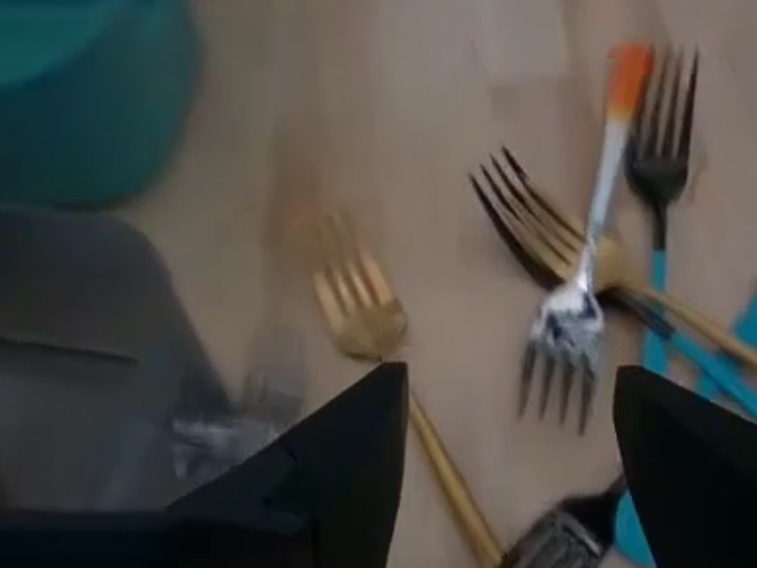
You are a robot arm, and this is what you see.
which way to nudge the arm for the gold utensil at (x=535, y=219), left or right Right.
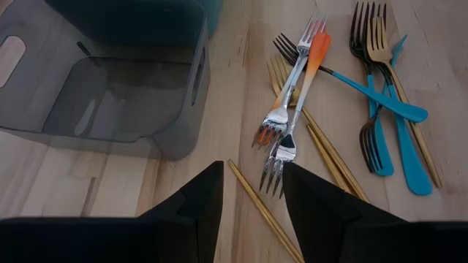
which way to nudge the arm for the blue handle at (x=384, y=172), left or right Right.
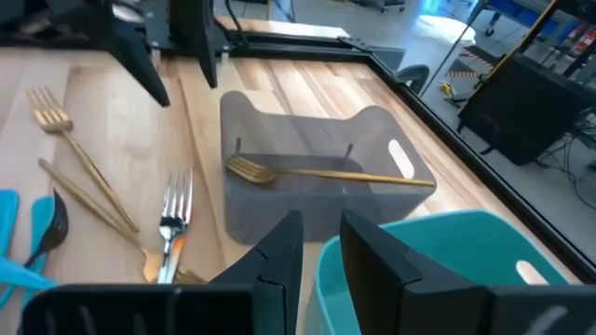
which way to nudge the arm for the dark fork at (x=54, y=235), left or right Left.
